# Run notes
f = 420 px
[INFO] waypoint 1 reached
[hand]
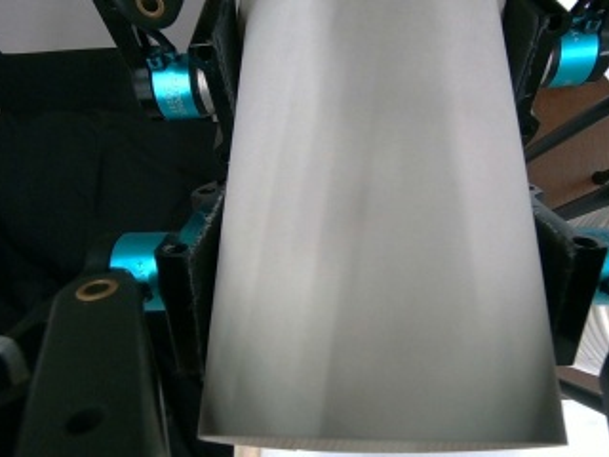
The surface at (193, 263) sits 7.1 centimetres from the camera.
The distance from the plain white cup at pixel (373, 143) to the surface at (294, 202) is 1.5 centimetres.
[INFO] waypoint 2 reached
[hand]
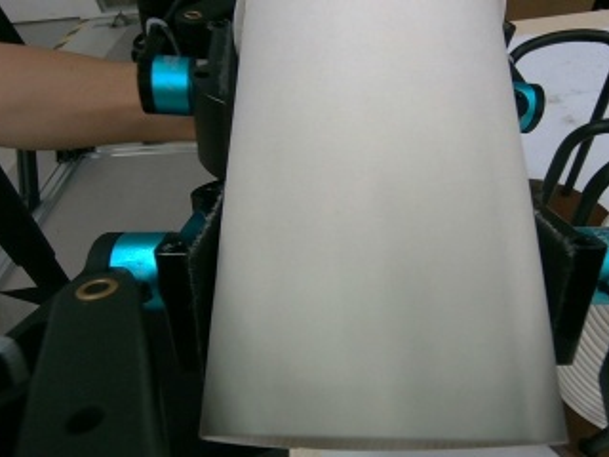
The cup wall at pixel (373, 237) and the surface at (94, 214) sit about 147.0 centimetres from each other.
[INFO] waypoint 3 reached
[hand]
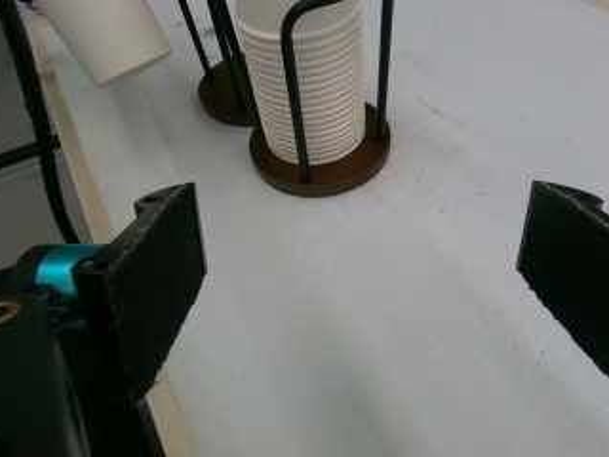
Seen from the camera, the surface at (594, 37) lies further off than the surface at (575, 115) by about 6.2 centimetres.
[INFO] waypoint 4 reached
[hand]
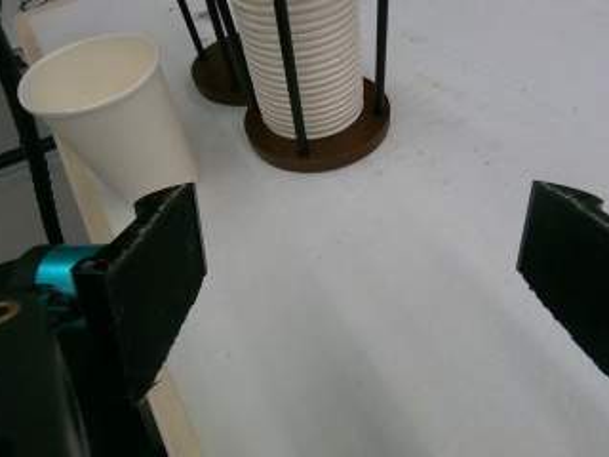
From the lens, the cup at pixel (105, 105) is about 20.2 centimetres away.
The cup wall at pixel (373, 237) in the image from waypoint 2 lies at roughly 7.0 centimetres from the camera.
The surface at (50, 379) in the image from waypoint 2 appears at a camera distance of 5.5 centimetres.
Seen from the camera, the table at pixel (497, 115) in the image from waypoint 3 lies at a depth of 31.8 centimetres.
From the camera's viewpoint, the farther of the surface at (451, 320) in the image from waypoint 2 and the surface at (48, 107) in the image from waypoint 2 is the surface at (48, 107) in the image from waypoint 2.
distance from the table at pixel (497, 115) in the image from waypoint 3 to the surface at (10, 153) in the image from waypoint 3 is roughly 156.2 centimetres
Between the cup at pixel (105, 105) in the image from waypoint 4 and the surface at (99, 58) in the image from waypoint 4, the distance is 6.5 centimetres.
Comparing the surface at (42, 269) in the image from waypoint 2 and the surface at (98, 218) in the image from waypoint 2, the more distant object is the surface at (98, 218) in the image from waypoint 2.
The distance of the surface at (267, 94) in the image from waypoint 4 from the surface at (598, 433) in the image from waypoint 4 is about 24.4 centimetres.
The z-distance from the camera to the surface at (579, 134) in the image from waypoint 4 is 26.5 centimetres.
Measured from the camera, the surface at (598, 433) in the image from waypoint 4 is 16.0 centimetres away.
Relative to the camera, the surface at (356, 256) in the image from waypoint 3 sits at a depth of 25.3 centimetres.
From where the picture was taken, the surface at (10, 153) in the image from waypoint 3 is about 140.3 centimetres away.
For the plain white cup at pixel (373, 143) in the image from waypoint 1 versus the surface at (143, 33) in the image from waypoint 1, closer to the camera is the plain white cup at pixel (373, 143) in the image from waypoint 1.
